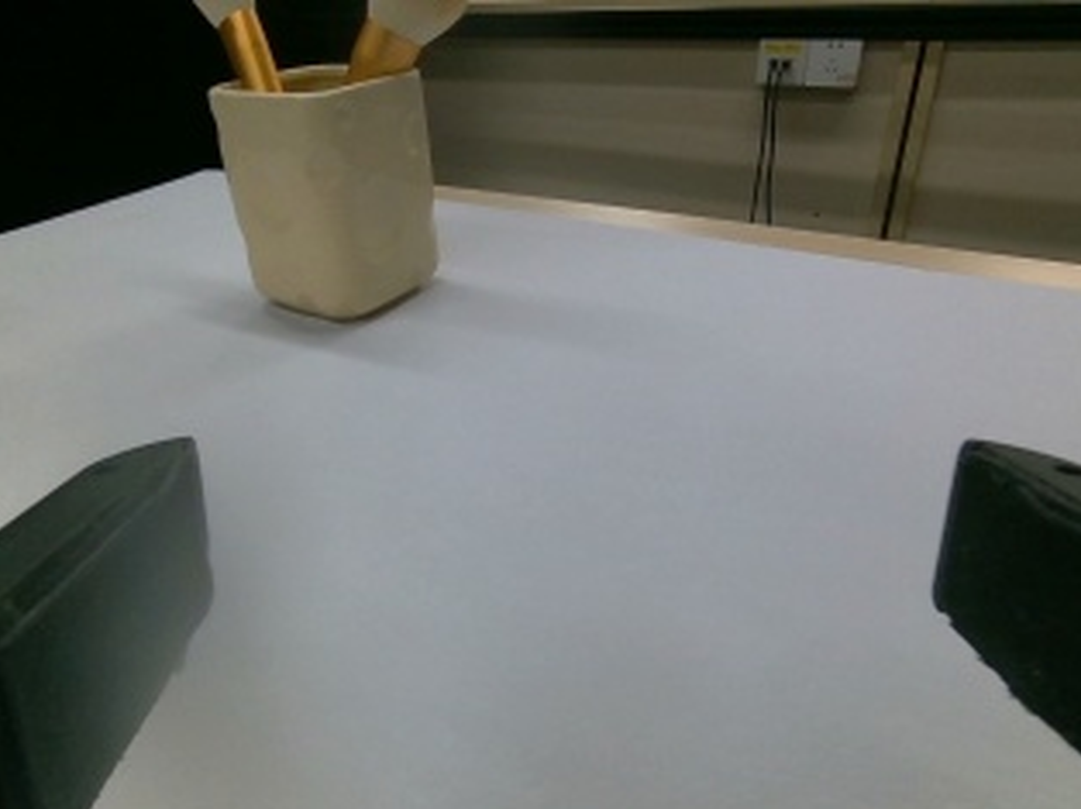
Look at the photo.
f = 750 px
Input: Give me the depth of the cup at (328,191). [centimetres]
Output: About 33.3cm
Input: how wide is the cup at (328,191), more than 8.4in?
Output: No
